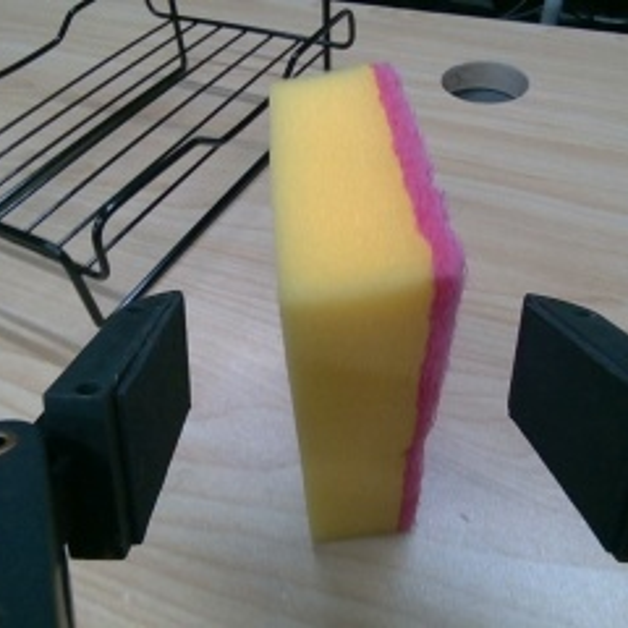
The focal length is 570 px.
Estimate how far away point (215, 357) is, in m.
0.217
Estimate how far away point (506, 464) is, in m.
0.180
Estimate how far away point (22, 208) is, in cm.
28.9
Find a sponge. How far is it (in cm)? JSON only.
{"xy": [370, 255], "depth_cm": 9.1}
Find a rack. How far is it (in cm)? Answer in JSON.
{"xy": [87, 153], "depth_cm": 31.7}
